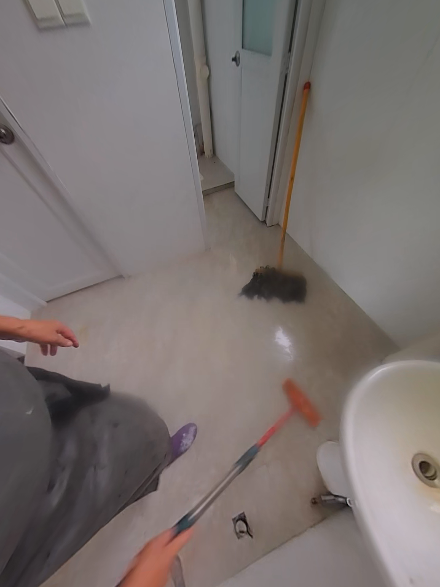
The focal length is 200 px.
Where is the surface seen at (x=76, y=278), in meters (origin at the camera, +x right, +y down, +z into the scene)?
(-1.091, -0.116, 1.533)

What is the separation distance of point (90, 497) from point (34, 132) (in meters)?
1.310

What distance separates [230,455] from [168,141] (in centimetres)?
156.0

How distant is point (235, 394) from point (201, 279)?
855mm

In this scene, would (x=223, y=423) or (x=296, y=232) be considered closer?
(x=223, y=423)

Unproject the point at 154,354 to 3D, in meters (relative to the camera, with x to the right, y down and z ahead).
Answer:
(-0.439, 0.404, 1.348)

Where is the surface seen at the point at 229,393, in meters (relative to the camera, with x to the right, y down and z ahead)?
(0.056, 0.601, 1.215)

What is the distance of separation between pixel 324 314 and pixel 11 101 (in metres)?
1.848

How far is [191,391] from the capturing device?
48.74 inches

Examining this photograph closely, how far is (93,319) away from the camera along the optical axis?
4.619ft

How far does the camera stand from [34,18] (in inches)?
25.50

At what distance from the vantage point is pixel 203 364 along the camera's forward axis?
132.6 centimetres

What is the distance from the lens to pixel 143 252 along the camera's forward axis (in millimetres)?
1562

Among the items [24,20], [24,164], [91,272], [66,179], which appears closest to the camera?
[24,20]

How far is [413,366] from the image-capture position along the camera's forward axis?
1.606ft

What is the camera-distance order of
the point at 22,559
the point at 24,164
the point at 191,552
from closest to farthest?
the point at 22,559 < the point at 191,552 < the point at 24,164

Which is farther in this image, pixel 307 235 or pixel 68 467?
pixel 307 235

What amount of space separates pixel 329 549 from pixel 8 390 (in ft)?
4.015

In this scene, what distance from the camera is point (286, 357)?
4.058 ft

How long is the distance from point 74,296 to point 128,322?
1.789ft

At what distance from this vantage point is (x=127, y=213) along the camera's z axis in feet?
4.388

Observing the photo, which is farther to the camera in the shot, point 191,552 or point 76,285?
point 76,285

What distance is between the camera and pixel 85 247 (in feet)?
4.551
